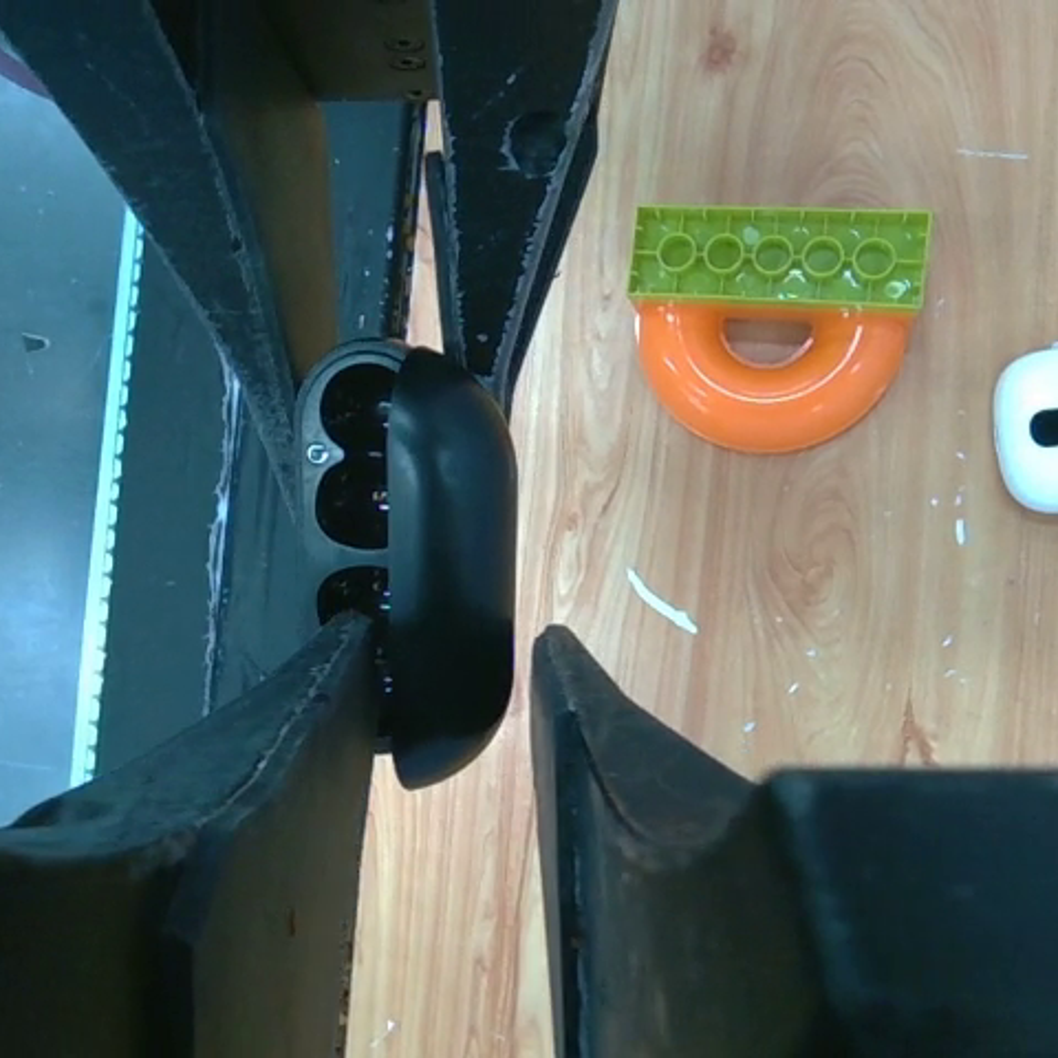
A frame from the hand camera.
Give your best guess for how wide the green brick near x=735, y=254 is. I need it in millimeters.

Looks like 32 mm.

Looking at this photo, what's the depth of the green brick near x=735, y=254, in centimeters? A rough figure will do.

33 cm, roughly.

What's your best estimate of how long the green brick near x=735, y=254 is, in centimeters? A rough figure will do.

That's around 10 cm.

